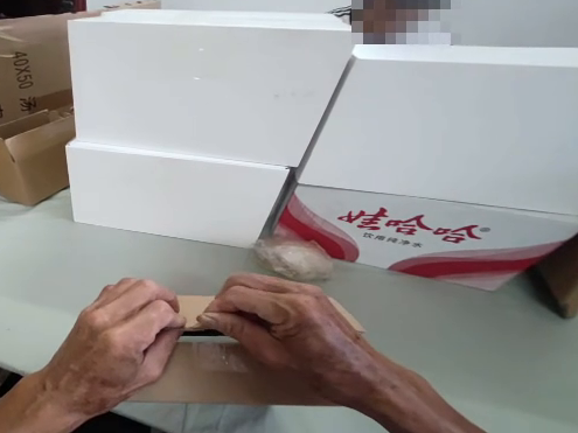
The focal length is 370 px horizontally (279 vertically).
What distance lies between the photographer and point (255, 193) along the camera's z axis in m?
0.609

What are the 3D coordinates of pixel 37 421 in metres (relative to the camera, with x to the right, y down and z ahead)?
(-0.158, 0.185, 0.211)

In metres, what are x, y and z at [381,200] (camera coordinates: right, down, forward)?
(0.119, -0.031, 0.646)

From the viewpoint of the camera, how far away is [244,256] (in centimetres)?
68.1

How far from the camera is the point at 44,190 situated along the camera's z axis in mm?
643

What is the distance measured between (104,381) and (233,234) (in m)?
0.458

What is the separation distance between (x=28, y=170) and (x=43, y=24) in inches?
14.05

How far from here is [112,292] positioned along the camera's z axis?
265mm

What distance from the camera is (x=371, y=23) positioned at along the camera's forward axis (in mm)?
1333

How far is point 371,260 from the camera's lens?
2.469 ft

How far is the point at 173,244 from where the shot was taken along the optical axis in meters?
0.664

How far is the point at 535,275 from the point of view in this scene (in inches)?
32.30

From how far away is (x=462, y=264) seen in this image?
74.2 centimetres

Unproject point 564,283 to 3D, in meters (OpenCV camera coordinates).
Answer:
(0.352, 0.123, 0.751)
